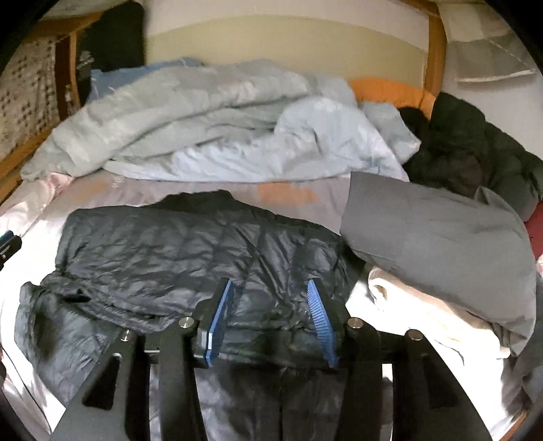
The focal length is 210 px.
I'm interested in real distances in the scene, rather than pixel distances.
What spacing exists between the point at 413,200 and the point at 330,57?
0.890 meters

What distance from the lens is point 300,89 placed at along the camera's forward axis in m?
0.542

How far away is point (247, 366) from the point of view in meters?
0.150

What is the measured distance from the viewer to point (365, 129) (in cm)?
43.1

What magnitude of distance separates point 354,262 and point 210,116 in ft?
1.813

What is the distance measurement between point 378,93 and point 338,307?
0.880 metres

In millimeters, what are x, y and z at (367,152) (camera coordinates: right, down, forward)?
(236, -185, 448)

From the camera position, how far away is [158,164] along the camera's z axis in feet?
1.606

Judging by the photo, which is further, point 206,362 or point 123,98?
point 123,98

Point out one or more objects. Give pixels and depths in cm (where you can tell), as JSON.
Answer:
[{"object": "crumpled light blue duvet", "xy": [210, 125], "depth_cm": 53.1}, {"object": "black coat", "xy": [475, 149]}, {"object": "cream cloth", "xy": [424, 315], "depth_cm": 20.4}, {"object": "grey garment", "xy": [441, 237], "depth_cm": 15.6}]

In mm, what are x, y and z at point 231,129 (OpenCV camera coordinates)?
(-111, -285, 551)

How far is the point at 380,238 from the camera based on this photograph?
7.04 inches

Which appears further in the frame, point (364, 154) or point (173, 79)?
point (173, 79)

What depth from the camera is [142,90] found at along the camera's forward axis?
0.508m

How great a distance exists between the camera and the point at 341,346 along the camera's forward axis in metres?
0.068

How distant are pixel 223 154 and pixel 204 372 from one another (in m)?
0.423

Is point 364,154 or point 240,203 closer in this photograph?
point 240,203

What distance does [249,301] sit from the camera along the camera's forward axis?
0.675ft
